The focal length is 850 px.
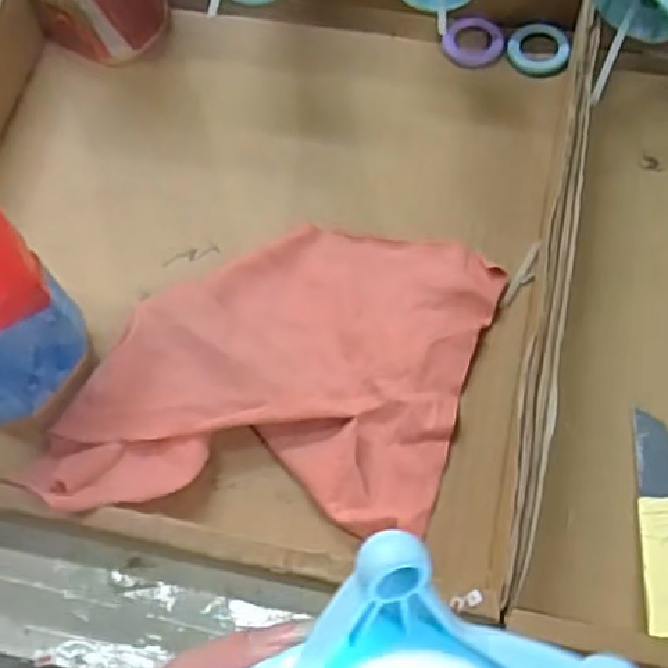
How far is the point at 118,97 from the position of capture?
54.2cm

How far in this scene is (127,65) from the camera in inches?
21.64

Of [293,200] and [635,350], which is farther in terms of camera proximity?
[293,200]

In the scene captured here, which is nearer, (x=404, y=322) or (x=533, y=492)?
(x=533, y=492)

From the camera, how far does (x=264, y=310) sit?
1.491 ft

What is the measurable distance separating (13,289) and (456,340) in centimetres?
21.5

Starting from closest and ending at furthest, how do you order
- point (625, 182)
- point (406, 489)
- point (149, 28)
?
point (406, 489) → point (625, 182) → point (149, 28)

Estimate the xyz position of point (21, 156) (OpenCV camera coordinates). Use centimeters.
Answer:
(-19.0, -10.8, 52.3)

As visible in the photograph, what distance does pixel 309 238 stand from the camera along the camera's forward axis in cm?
47.4

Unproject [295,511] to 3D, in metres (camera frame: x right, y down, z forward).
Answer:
(-0.019, 0.087, 0.415)

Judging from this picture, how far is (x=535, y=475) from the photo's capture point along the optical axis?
366 millimetres

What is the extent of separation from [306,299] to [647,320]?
0.595ft

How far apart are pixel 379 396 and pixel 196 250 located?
139 mm

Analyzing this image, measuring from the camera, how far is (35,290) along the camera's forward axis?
1.269 ft

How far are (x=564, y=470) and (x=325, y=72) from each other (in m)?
0.281

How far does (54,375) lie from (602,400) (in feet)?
0.909

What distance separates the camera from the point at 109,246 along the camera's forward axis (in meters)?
0.488

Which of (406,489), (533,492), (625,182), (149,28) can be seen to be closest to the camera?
(533,492)

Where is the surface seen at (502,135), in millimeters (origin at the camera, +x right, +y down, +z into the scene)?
(99, -116, 497)

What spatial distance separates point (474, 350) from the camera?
439 mm

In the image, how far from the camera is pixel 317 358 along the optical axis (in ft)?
1.461

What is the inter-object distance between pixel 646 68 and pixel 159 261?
1.032ft

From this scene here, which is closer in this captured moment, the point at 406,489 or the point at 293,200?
the point at 406,489
